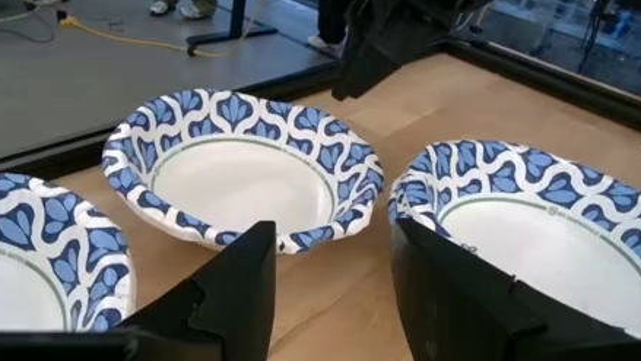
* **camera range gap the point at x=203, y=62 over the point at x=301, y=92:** 197.0 cm.
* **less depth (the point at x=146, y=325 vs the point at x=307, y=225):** The point at x=146, y=325.
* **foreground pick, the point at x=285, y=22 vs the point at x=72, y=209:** The point at x=72, y=209.
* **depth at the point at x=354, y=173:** 34.4 cm.
